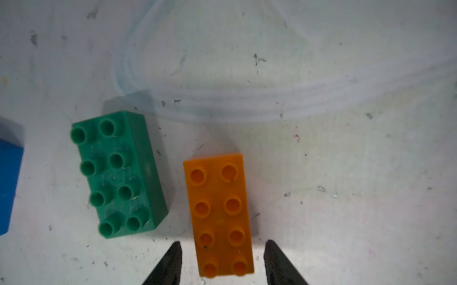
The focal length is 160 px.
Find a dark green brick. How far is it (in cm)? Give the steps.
Pixel: (118, 172)
Endpoints: (104, 115), (136, 233)
Span in the image = sqrt((136 - 104)**2 + (233 - 115)**2) = 122 px
True span ~ 6.3 cm
Depth = focal length * true span / span in the image = 160 * 6.3 / 122 = 8.3 cm
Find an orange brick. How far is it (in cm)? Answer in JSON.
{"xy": [218, 212], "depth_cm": 8.6}
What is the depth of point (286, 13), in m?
0.092
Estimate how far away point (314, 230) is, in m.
0.104
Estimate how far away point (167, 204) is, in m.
0.109
